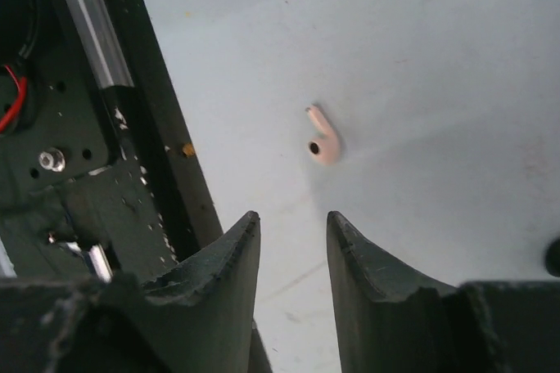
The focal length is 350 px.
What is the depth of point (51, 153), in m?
0.207
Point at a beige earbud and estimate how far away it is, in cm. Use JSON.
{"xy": [322, 147], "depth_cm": 18.7}
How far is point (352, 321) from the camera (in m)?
0.089
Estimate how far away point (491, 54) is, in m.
0.165
